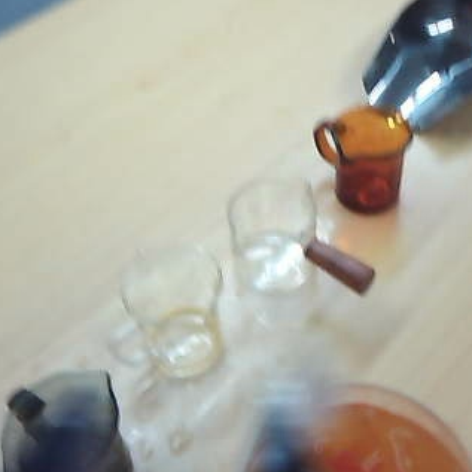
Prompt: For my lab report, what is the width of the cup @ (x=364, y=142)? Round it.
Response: About 6 centimeters

